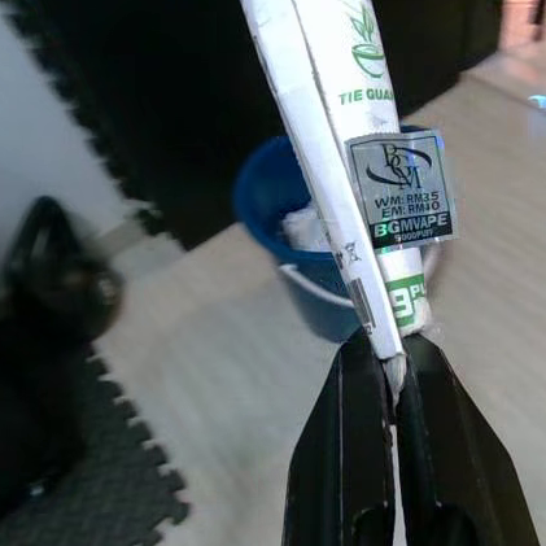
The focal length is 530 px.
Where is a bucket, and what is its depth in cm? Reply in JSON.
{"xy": [317, 293], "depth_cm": 71.2}
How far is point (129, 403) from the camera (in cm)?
85.2
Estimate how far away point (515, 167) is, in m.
1.046
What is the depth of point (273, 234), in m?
0.805
